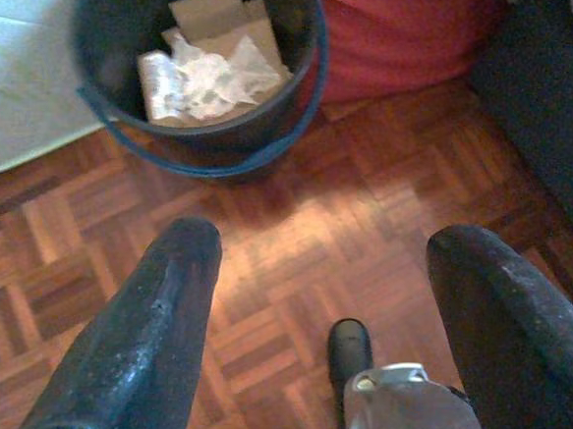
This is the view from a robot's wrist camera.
how far the point at (43, 60) from the parquet floor located at (273, 231)
In centimetres, please. Answer in JSON.
=> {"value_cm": 42.6}
Quick check: how far is the point at (14, 153) from the point at (109, 256)? In centimetres, please. Answer in JSON.
=> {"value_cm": 25.2}
Between the point at (268, 232) and the point at (487, 294), how far is it? In centimetres, please. Answer in JSON.
=> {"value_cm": 62.4}
Camera-to-parquet floor located at (273, 231) range? In centimetres, please. Answer in JSON.
=> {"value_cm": 69.2}
the point at (268, 232) vs the point at (487, 294), which is further away
Answer in JSON.
=> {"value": "point at (268, 232)"}
From where the camera stands, is the point at (109, 256) or the point at (43, 60) closer? Answer in JSON.
=> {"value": "point at (43, 60)"}
Compute the depth of the point at (504, 230) in camera coordinates. In centimetres, please. Answer in JSON.
=> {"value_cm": 67.3}
please estimate depth for the point at (14, 153)
In centimetres, please. Answer in JSON.
=> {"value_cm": 71.4}
